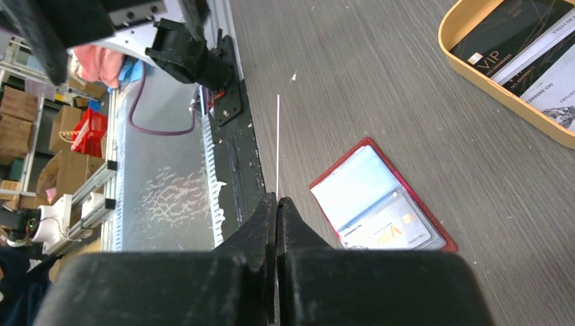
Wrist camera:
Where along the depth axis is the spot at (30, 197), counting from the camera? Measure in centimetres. I'd estimate 296.0 centimetres.
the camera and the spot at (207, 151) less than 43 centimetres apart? No
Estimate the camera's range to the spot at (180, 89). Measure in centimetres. Around 69.5 centimetres.
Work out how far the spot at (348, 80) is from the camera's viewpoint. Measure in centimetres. 40.5 centimetres from the camera.
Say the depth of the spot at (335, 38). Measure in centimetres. Maybe 43.5 centimetres.
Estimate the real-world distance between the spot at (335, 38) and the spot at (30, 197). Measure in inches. I'd say 145.8 inches.
